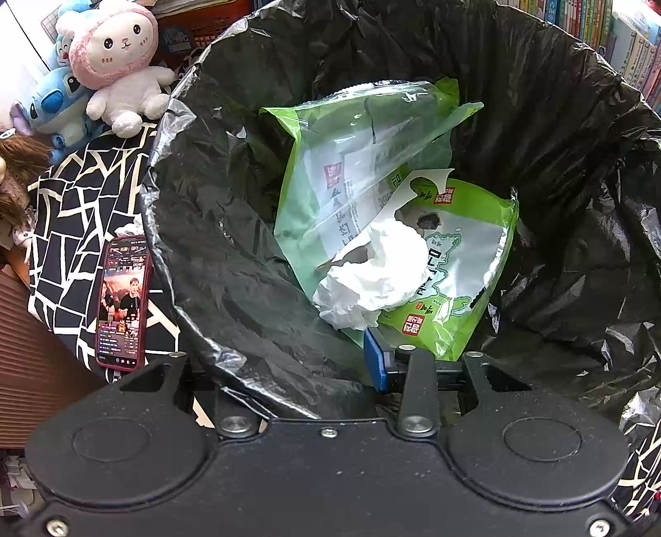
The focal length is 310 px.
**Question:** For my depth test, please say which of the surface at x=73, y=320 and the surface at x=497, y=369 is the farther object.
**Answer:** the surface at x=73, y=320

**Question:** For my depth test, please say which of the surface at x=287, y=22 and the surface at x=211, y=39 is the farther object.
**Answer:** the surface at x=211, y=39

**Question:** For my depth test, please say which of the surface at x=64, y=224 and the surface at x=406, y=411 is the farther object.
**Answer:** the surface at x=64, y=224

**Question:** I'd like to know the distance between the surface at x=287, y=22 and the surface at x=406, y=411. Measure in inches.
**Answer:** 8.5 in

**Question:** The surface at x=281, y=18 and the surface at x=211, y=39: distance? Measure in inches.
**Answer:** 17.4 in

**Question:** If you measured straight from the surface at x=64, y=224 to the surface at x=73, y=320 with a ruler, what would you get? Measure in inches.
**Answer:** 6.7 in

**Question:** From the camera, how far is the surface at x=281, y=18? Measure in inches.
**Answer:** 6.0 in

